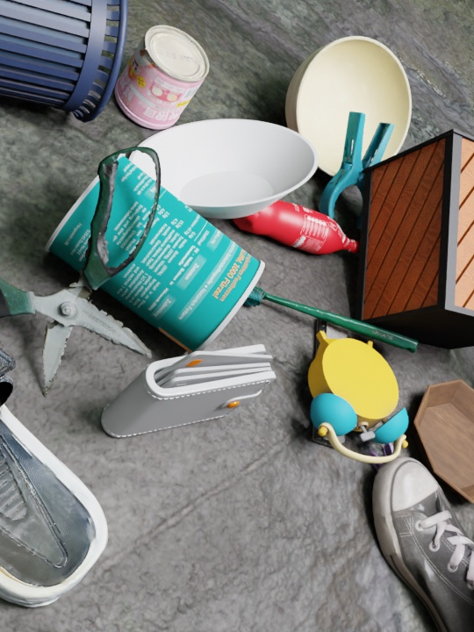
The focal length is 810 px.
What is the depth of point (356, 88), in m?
0.858
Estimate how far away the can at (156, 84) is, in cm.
77.2
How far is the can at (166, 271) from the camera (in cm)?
65.7
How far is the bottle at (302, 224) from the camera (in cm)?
81.6
